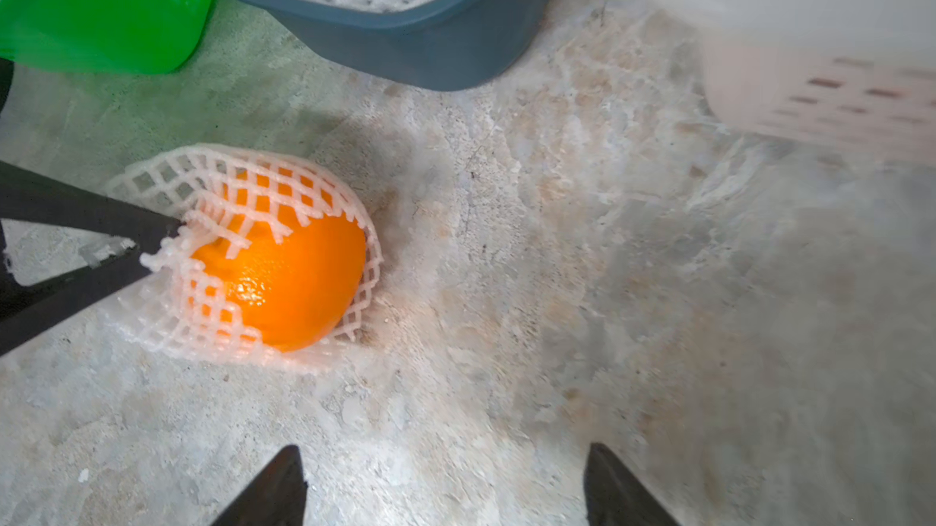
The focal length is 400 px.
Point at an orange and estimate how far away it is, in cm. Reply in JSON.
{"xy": [292, 280], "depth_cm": 15.4}
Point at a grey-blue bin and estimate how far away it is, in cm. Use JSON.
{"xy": [442, 45], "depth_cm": 15.7}
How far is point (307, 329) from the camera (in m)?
0.163
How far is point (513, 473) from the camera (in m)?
0.158
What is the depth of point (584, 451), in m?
0.151
